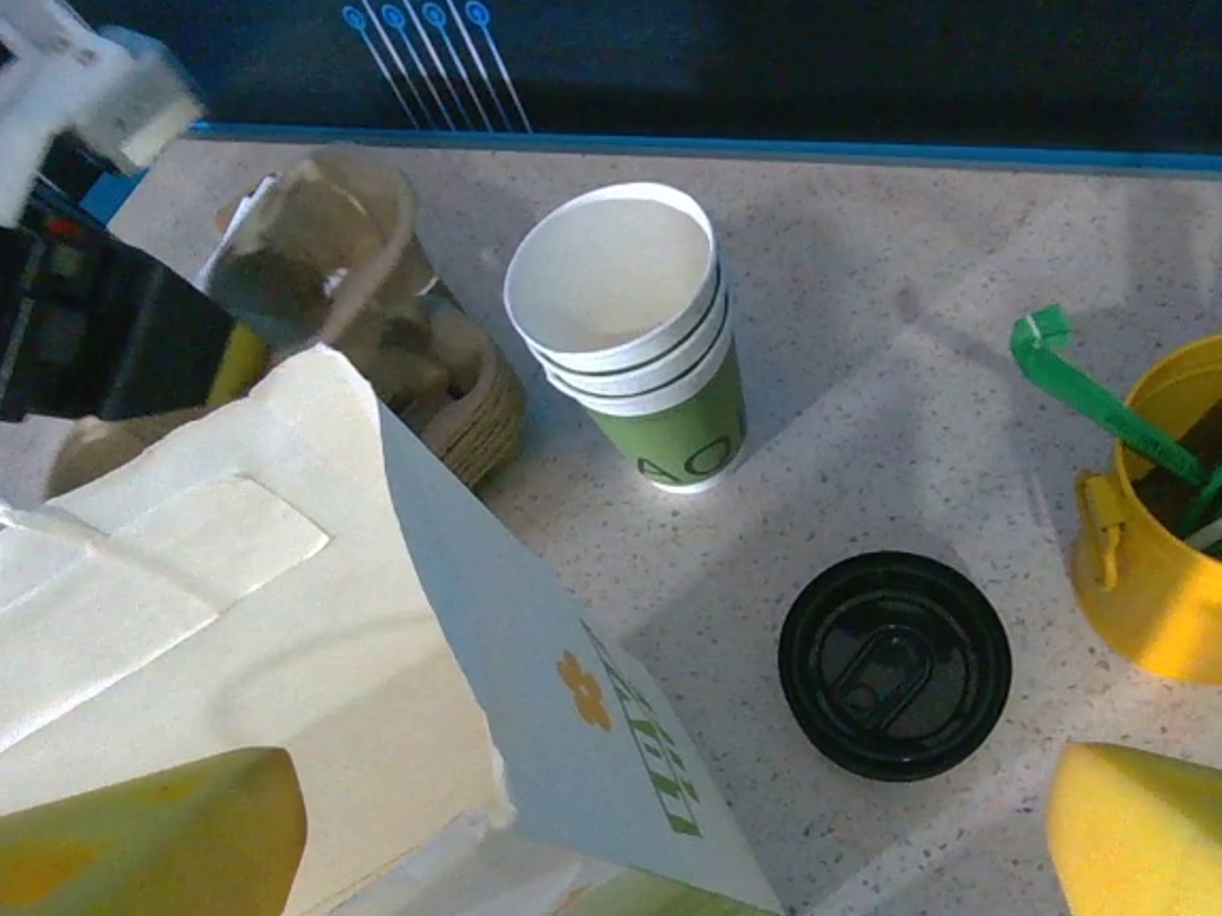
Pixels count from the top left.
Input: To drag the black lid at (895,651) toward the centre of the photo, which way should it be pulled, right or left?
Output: Left.
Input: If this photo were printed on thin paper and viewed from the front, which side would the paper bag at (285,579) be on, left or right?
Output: Left.
